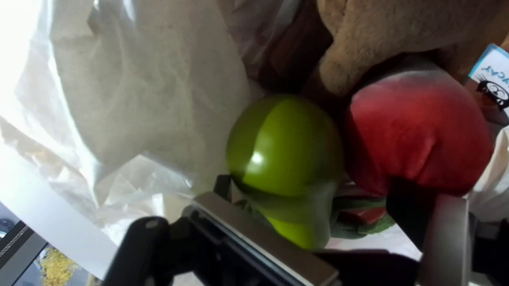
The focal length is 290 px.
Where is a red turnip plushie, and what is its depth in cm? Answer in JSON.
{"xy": [421, 126], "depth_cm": 12.6}
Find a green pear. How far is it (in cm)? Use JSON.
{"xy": [284, 146], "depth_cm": 13.0}
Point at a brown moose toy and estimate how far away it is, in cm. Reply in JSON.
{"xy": [381, 35], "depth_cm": 12.4}
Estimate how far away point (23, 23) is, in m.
0.198
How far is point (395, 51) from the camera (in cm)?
13.2
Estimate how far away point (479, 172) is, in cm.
12.7
